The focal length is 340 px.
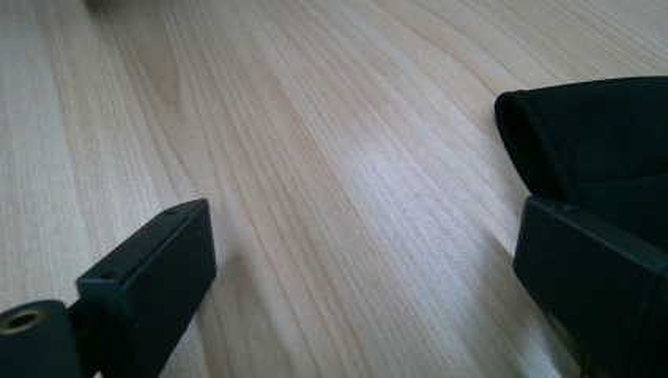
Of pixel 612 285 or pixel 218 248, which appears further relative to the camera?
pixel 218 248

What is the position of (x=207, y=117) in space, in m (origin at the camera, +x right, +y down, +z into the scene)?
(-0.046, -0.026, 0.125)

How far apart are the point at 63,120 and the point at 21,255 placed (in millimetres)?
51

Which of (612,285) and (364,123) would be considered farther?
(364,123)

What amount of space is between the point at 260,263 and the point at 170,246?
0.036m

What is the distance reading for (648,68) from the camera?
13.6cm

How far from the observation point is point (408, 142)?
119 mm

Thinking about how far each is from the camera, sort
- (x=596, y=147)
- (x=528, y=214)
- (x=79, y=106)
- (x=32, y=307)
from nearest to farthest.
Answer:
(x=32, y=307) < (x=528, y=214) < (x=596, y=147) < (x=79, y=106)

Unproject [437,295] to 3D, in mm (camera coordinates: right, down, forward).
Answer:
(29, 30, 95)

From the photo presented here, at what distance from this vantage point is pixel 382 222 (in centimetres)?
10.5

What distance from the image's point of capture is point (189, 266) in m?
0.073

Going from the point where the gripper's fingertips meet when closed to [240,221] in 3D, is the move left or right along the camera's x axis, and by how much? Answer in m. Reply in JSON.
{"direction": "left", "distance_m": 0.037}

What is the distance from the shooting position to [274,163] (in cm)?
11.5

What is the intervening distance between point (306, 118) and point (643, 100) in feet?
0.356

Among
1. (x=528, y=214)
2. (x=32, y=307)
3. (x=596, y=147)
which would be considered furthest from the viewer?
(x=596, y=147)

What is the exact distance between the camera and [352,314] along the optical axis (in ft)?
0.305

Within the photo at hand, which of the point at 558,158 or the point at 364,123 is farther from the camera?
the point at 364,123

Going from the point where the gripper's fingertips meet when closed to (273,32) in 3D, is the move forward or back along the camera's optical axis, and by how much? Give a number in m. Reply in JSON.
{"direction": "forward", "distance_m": 0.034}

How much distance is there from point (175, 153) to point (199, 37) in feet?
0.197

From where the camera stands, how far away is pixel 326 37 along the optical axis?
0.474ft

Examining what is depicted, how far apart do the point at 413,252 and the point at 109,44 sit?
0.149 m

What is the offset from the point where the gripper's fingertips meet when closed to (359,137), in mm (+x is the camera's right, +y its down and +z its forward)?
(0, -24, 8)

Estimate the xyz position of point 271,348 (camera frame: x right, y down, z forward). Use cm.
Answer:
(-1.6, 4.2, 8.8)

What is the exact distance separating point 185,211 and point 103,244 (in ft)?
0.151

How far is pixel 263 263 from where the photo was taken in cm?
9.9

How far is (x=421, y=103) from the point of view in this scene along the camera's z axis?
0.418 feet

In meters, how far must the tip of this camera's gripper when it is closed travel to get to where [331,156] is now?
0.020
